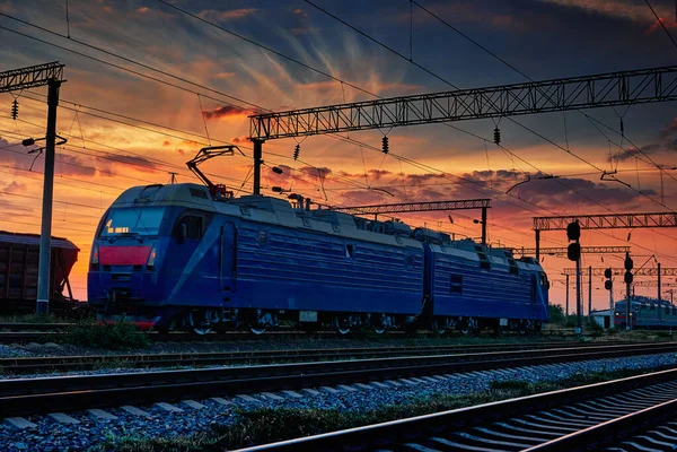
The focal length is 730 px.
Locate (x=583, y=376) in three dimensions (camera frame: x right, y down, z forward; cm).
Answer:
(544, 334, 1627)

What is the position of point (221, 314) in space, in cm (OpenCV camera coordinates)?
(-352, 267, 2208)

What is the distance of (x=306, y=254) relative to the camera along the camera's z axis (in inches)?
989

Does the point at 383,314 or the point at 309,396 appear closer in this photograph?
the point at 309,396

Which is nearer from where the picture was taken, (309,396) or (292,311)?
(309,396)

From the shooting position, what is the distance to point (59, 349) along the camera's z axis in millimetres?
16984

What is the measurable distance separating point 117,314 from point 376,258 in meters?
11.6

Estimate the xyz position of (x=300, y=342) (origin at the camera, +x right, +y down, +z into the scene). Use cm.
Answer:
(-120, 372, 2334)

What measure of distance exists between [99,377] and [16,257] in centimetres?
2123

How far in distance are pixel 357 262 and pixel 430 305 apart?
20.8 ft

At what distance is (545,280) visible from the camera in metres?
45.2

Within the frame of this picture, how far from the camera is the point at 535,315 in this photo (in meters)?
43.2

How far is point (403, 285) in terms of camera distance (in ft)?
102

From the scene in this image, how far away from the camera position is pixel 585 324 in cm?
7300

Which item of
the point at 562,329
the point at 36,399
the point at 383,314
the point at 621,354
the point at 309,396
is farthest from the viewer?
the point at 562,329

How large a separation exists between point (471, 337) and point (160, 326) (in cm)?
1933

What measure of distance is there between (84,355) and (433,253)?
19.7 meters

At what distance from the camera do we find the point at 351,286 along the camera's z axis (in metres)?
27.5

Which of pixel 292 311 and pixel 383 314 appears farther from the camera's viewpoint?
pixel 383 314

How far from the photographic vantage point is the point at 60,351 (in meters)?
16.7

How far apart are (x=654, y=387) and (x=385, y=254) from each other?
615 inches

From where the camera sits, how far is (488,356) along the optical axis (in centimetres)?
2003

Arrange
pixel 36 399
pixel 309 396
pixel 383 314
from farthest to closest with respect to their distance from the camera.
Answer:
pixel 383 314 → pixel 309 396 → pixel 36 399
